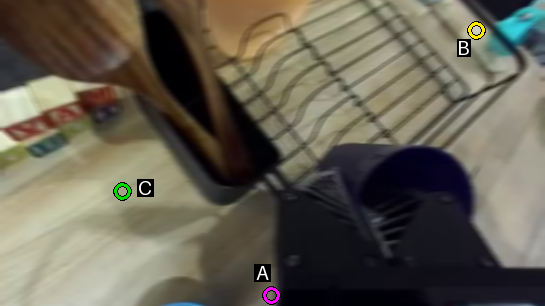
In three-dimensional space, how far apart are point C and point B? 625 mm
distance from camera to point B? 568 mm
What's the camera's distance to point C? 313 mm
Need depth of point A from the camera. 315 mm
